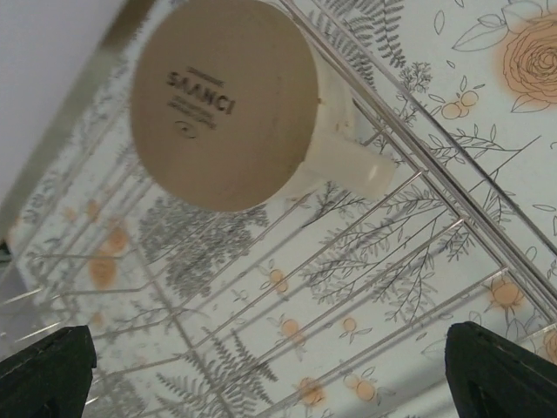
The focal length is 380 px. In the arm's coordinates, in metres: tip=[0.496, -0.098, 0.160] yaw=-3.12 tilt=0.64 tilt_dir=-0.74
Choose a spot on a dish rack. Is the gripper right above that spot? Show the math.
Dish rack: at (495, 239)
Spot straight below the gripper: (388, 260)
Offset right in the image ≈ 0.055 m
Offset up in the image ≈ 0.015 m
Image right, in the arm's axes = (cos(yaw), sin(yaw)) = (cos(-3.12), sin(-3.12)) = (-1.000, -0.022)
Image up, in the arm's axes = (-sin(yaw), cos(yaw)) = (0.022, -1.000)
Move = offset right * image right + offset up * image up = 0.055 * (-1.000, -0.022) + 0.015 * (0.022, -1.000) = (-0.055, -0.016) m
Target = tip + move = (0.496, -0.098) + (-0.055, -0.016) = (0.441, -0.114) m
Distance to move = sqrt((-0.055)^2 + (-0.016)^2) = 0.057 m
Lined up (within 0.02 m)? 0.057 >= 0.02, so no
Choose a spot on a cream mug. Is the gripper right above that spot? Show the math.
Cream mug: at (244, 115)
Spot straight below the gripper: (388, 260)
Offset right in the image ≈ -0.032 m
Offset up in the image ≈ 0.070 m
Image right, in the arm's axes = (cos(yaw), sin(yaw)) = (cos(-3.12), sin(-3.12)) = (-1.000, -0.022)
Image up, in the arm's axes = (-sin(yaw), cos(yaw)) = (0.022, -1.000)
Move = offset right * image right + offset up * image up = -0.032 * (-1.000, -0.022) + 0.070 * (0.022, -1.000) = (0.034, -0.069) m
Target = tip + move = (0.496, -0.098) + (0.034, -0.069) = (0.530, -0.167) m
Distance to move = sqrt(0.034^2 + (-0.069)^2) = 0.077 m
Lined up (within 0.02 m)? 0.077 >= 0.02, so no
